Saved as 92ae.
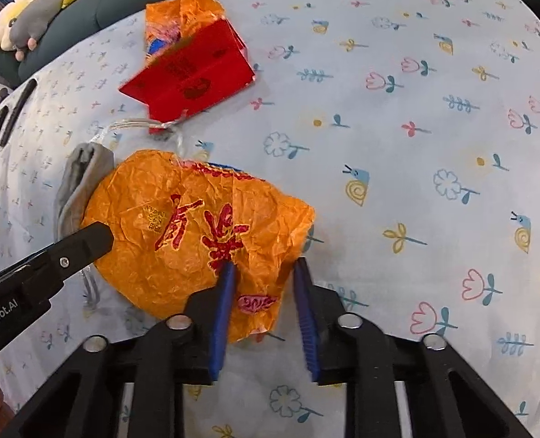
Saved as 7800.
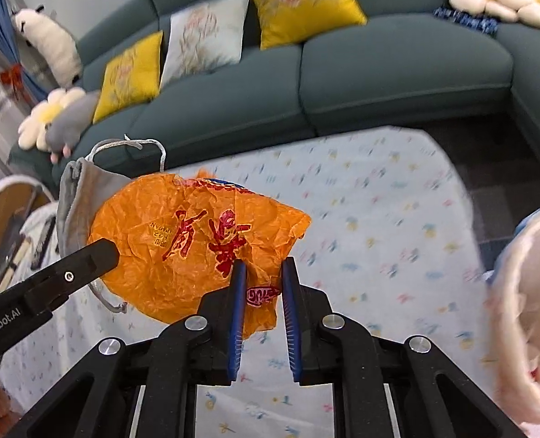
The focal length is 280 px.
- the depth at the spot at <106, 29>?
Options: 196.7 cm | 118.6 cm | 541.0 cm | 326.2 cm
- 118.6 cm
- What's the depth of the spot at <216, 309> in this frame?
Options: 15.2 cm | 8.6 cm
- 8.6 cm
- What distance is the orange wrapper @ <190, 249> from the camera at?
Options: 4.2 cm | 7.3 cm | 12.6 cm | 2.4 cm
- 12.6 cm
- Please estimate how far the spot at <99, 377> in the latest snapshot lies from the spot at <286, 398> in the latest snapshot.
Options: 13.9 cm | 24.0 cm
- 24.0 cm
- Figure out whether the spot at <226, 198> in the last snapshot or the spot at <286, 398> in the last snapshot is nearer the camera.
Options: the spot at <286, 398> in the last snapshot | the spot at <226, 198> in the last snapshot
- the spot at <226, 198> in the last snapshot
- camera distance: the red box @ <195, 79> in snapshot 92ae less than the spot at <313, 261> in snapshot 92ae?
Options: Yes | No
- No
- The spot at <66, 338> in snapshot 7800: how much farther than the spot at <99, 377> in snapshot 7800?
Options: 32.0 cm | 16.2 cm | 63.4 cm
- 32.0 cm
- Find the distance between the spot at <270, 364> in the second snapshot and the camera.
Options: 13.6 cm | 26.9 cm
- 26.9 cm
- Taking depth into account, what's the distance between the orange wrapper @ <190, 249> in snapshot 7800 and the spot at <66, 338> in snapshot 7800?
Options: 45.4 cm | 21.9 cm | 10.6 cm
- 45.4 cm
